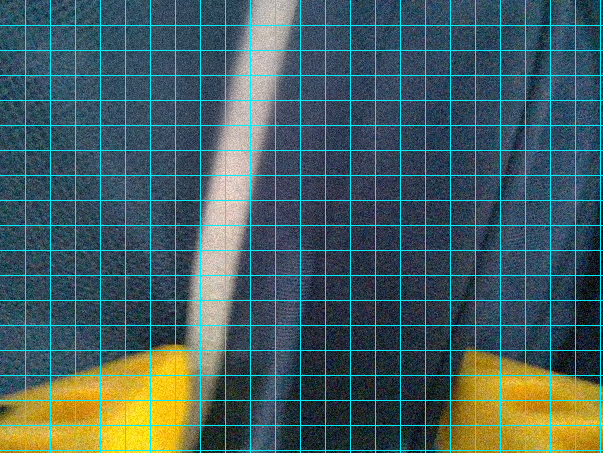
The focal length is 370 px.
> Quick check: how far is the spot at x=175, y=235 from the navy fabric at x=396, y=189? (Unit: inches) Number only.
2
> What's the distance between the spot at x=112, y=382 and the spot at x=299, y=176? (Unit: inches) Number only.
2
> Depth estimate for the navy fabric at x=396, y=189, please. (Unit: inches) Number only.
3
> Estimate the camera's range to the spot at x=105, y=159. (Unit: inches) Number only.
3
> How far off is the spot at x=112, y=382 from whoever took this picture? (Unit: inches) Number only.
3
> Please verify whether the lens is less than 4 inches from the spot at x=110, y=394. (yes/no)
Yes
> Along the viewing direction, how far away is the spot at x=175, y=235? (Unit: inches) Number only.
3
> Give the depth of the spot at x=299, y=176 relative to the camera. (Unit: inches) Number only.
3
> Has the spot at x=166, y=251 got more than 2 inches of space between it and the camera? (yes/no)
Yes
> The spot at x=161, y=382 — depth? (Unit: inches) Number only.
3
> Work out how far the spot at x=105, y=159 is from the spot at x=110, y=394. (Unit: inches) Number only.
2
